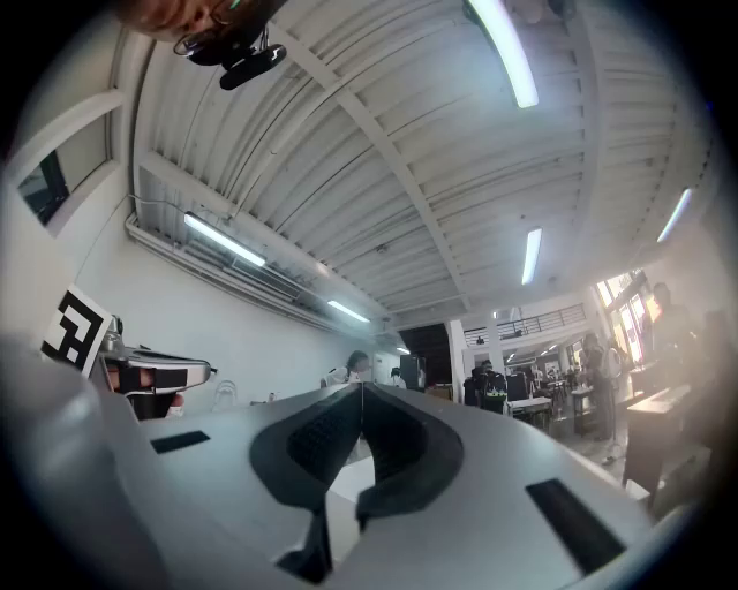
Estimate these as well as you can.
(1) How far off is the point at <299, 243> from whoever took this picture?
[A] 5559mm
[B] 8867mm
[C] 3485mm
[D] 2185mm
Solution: [D] 2185mm
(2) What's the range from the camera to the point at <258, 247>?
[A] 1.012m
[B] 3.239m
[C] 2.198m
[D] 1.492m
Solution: [C] 2.198m
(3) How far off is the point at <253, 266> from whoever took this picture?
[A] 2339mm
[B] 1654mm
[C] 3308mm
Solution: [A] 2339mm
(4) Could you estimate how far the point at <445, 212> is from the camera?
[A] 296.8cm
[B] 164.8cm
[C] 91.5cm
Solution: [B] 164.8cm
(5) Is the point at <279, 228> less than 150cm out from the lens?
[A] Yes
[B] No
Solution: [B] No
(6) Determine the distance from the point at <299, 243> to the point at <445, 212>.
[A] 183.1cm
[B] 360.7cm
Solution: [A] 183.1cm
